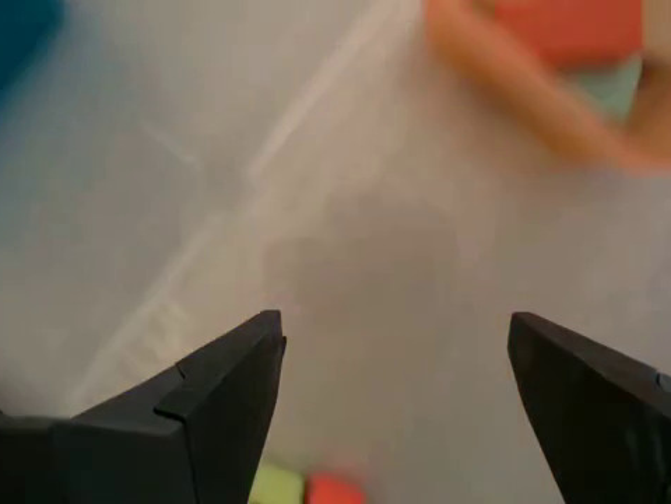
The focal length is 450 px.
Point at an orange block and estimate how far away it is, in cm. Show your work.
Location: (579, 32)
Edge pixels: (513, 34), (640, 34)
Apparent size = 640 - 513 = 127 px
Physical size ≈ 5.4 cm
Distance from the camera = focal length · physical size / apparent size = 450 · 5.4 / 127 = 19.1 cm
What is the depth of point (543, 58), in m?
0.18
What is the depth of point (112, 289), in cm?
23.2
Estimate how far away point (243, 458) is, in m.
0.08
